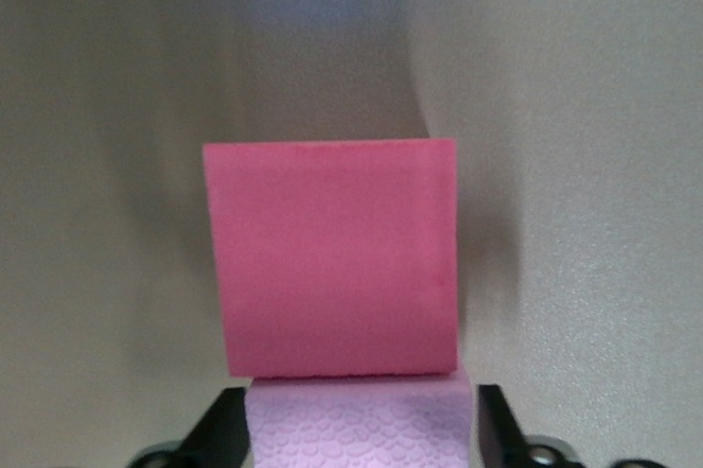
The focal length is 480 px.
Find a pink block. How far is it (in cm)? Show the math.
Pixel: (335, 231)
Opposite edges: (216, 261), (455, 256)
Size in pixels = √((455 - 216)² + (261 - 256)²) = 239 px
Actual size ≈ 5.8 cm
Distance = focal length × actual size / size in pixels = 480 × 5.8 / 239 = 11.6 cm
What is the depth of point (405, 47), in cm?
16.3
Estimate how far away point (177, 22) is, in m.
0.170
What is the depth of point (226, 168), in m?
0.112
